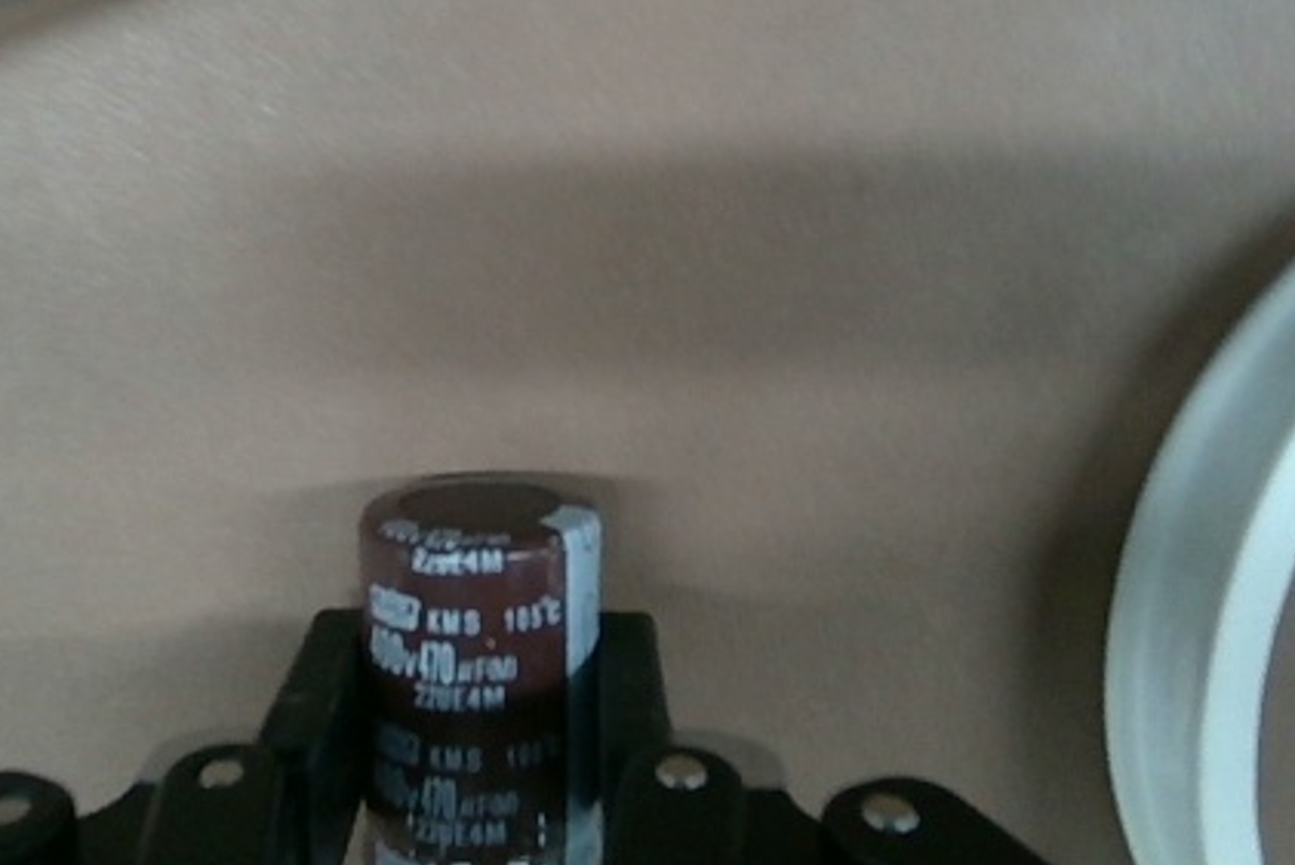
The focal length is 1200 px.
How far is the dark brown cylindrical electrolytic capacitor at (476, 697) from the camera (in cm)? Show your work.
True span ≈ 2.6 cm
Opposite edges: (373, 697), (592, 697)
Span in the image = 592 - 373 = 219 px
Depth = focal length × true span / span in the image = 1200 × 2.6 / 219 = 14.2 cm
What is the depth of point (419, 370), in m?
0.164
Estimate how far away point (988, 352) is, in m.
0.167
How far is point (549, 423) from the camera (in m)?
0.166
